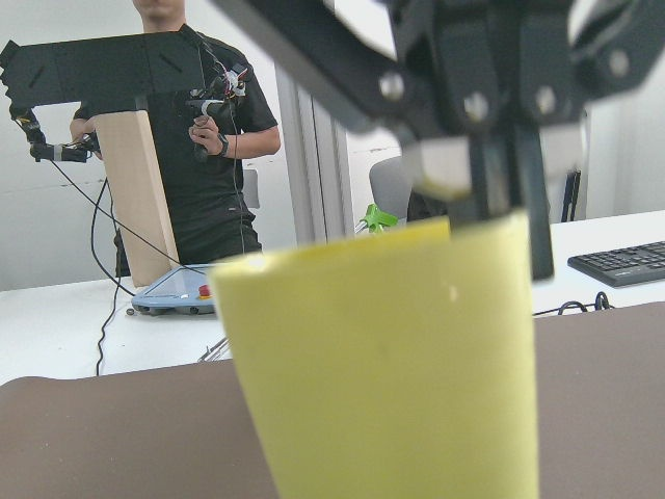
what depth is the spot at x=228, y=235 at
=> about 1.421 metres
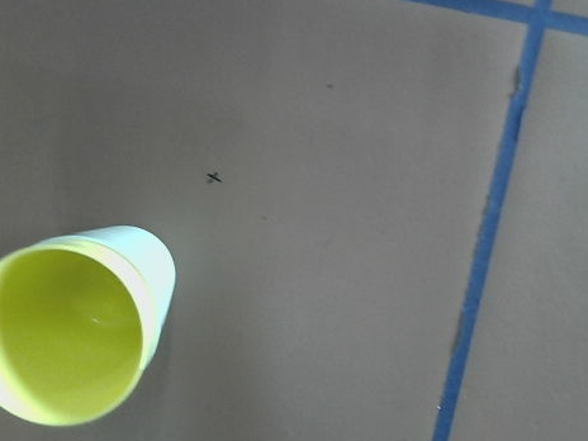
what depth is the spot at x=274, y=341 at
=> about 0.357 metres
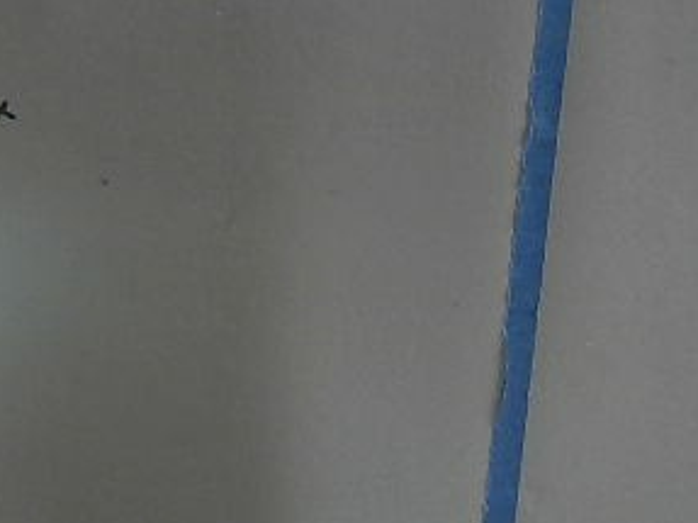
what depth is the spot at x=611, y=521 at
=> about 0.353 metres
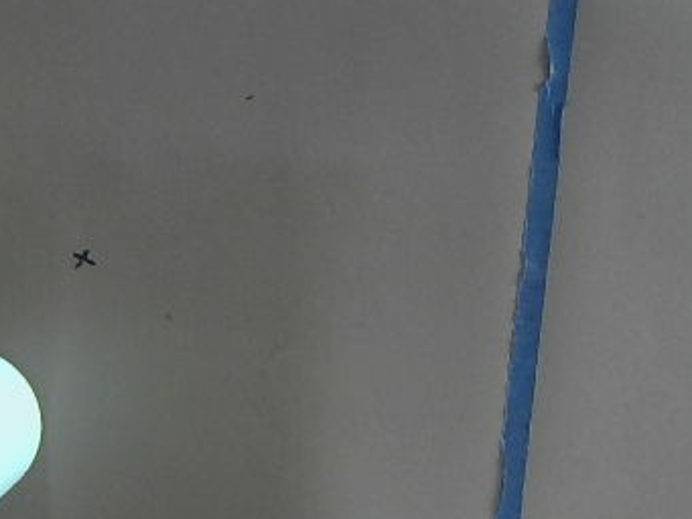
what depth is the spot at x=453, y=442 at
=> about 0.342 metres
